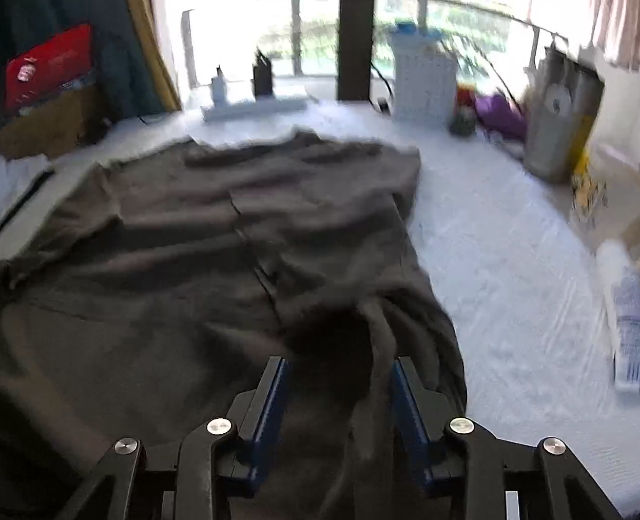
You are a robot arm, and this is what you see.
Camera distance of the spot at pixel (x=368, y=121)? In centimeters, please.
44.6 cm.
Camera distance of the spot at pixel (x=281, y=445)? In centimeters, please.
12.4 cm.
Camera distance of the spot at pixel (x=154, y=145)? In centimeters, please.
43.9 cm.
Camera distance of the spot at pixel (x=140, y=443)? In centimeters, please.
6.4 cm.
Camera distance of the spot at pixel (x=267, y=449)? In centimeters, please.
7.3 cm.
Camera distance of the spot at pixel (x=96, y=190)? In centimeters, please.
31.6 cm.
